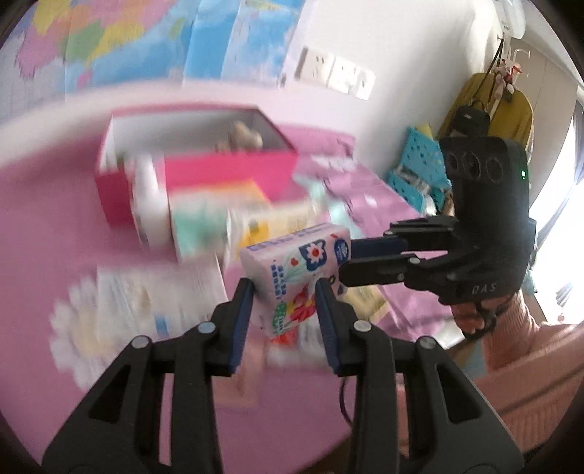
Q1. Pick the farther one: the open pink box near [197, 164] or the blue crate near [420, 168].
A1. The blue crate

Q2. What's the z-distance of the spot at [379, 410] from the camera?
A2. ~3.8 centimetres

Q3. Farther one, the spot at [135, 115] or the small pink tissue pack near [298, 270]?
A3. The spot at [135, 115]

